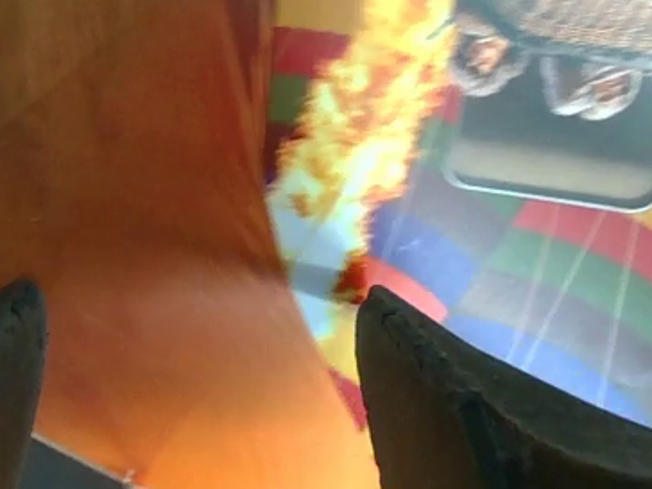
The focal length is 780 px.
As far as I can tell, pixel <516, 167> is 14.6 cm from the camera.
Measured point to point, pixel <316, 33> and pixel <516, 167> are 4.6 cm apart.
The picture puts pixel <409, 52> at a depth of 13.0 cm.
The camera sees pixel <205, 126> at a depth of 13.0 cm.
Pixel <384, 334> sits 12.8 cm from the camera.
